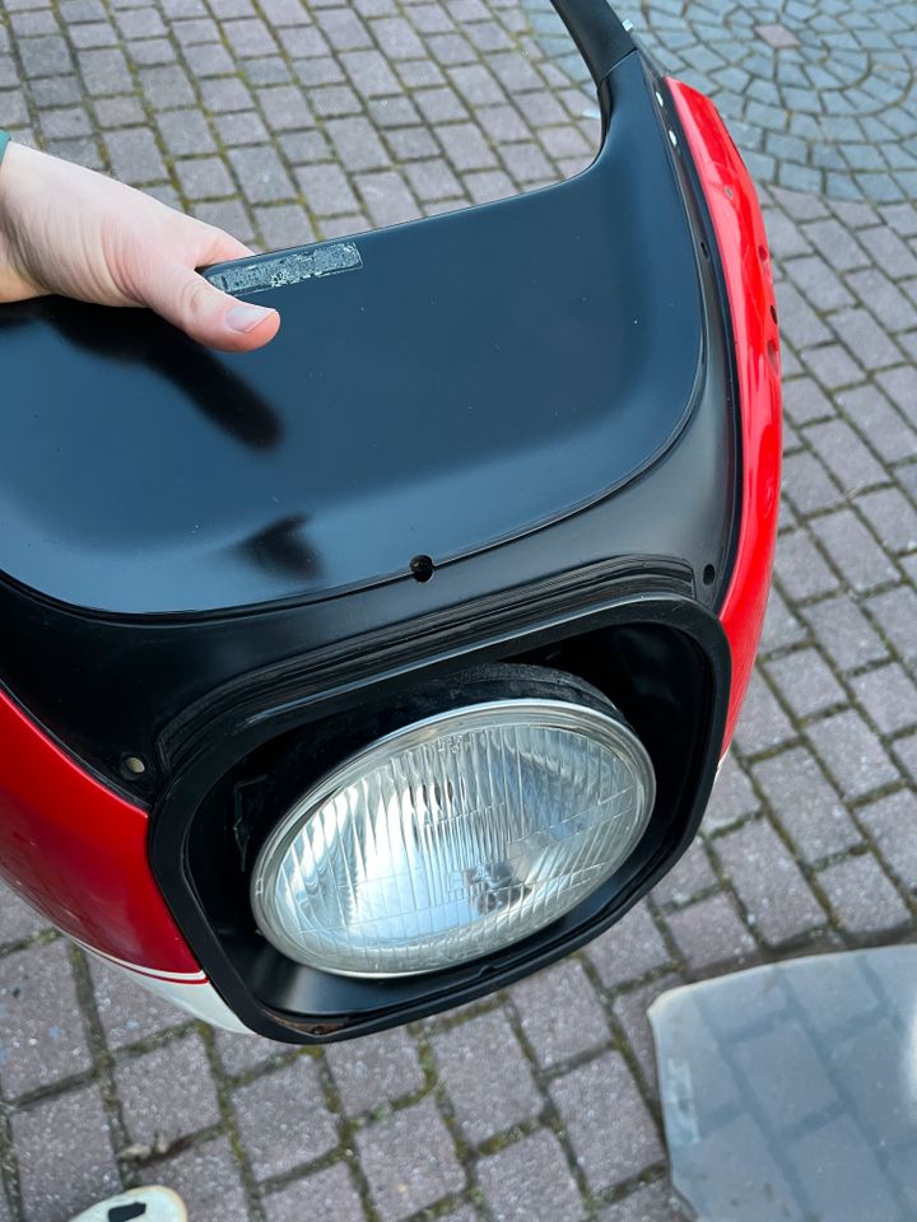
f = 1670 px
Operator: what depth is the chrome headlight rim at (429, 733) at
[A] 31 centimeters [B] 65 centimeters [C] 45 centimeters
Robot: B
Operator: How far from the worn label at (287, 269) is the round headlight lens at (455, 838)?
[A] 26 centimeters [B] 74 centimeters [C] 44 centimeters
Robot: A
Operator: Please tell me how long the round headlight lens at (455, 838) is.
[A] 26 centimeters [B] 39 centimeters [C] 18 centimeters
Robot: C
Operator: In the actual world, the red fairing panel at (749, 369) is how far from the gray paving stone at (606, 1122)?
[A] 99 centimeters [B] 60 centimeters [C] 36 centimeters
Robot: B
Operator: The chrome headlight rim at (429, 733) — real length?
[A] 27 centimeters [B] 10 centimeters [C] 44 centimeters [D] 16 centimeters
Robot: D
